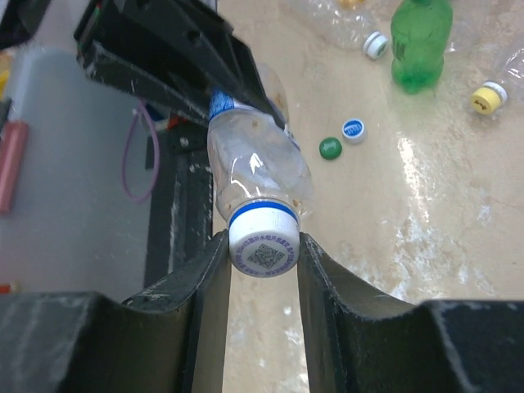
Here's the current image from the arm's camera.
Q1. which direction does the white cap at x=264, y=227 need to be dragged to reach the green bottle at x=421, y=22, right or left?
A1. Right.

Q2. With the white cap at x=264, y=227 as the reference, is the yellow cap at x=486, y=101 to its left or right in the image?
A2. Right.

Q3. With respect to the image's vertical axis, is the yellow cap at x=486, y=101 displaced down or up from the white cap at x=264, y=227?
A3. Up.

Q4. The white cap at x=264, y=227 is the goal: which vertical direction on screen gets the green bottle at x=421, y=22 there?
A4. Down.

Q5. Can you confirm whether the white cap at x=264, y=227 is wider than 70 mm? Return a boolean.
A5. False

